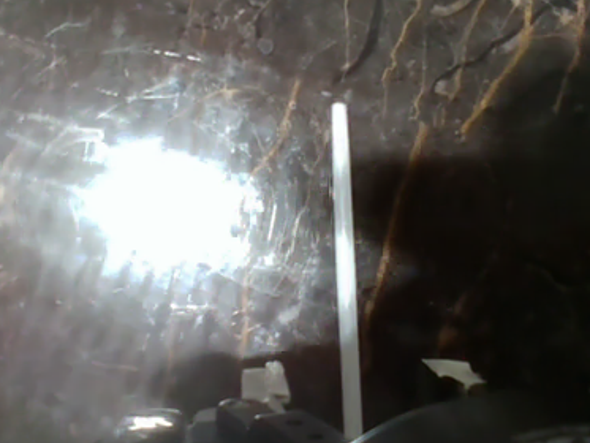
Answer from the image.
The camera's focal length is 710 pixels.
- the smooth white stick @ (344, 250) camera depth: 224 mm.
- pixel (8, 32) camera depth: 217 mm.
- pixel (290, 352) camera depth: 223 mm.
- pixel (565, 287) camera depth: 228 mm.
